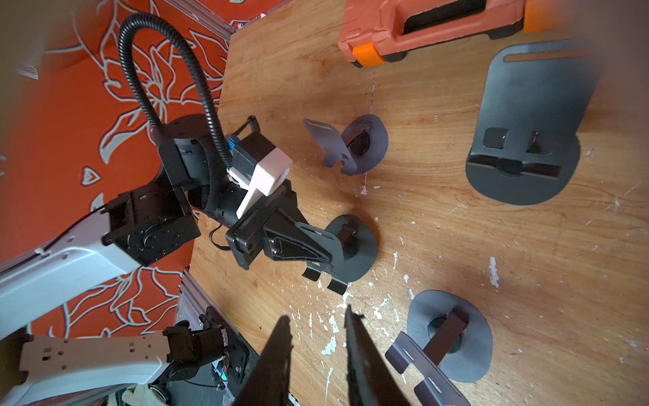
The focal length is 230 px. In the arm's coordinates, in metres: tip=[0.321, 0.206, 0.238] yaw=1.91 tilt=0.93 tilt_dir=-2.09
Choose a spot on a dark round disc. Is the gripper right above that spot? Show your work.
Dark round disc: pixel (465, 365)
Spot straight below the gripper: (446, 276)
Gap right in the image ≈ 0.009 m
Gap up in the image ≈ -0.085 m
Image right, in the arm's axes = (cos(yaw), sin(yaw)) = (cos(1.91), sin(1.91)) = (-0.333, 0.943)
Image up, in the arm's axes = (-sin(yaw), cos(yaw)) = (-0.943, -0.333)
Move = gap right × image right + gap up × image up = 0.009 × (-0.333, 0.943) + (-0.085) × (-0.943, -0.333) = (0.077, 0.037) m
Goal = tip + move = (0.321, 0.206) + (0.077, 0.037) = (0.398, 0.243) m
Distance to move = √(0.077² + 0.037²) = 0.085 m
Lined up (within 0.02 m)? 0.085 ≥ 0.02, so no
